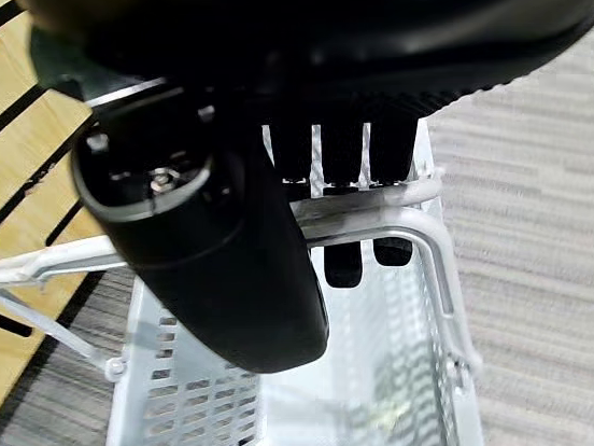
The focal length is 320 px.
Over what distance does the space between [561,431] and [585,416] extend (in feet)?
0.163

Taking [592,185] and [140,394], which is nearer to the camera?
[140,394]

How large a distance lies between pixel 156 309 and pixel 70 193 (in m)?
0.414

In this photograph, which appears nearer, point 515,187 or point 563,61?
point 515,187

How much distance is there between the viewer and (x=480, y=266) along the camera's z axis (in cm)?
63.8

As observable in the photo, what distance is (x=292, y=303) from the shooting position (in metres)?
0.076

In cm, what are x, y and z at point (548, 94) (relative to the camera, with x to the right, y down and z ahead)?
(73.9, -37.8, 91.1)

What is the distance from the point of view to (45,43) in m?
0.054

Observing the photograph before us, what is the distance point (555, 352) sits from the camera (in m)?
0.534

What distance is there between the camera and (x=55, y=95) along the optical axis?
0.520 m

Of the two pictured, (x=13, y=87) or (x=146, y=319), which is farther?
(x=13, y=87)

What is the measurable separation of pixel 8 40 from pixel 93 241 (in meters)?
0.483

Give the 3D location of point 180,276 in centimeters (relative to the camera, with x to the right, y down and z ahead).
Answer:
(-2.2, 1.0, 6.2)

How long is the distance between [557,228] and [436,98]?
2.635ft

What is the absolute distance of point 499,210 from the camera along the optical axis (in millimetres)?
709

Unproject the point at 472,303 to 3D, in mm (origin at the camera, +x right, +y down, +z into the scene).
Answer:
(334, 152, 595)

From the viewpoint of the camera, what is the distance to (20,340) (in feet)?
1.720

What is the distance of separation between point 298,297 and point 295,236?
0.58 inches

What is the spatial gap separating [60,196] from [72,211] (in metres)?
0.035

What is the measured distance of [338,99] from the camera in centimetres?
6.1

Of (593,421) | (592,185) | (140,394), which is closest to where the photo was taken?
(140,394)

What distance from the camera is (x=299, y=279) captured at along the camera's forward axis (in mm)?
75

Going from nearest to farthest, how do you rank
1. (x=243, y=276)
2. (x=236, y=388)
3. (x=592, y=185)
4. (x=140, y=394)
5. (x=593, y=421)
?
(x=243, y=276)
(x=140, y=394)
(x=236, y=388)
(x=593, y=421)
(x=592, y=185)
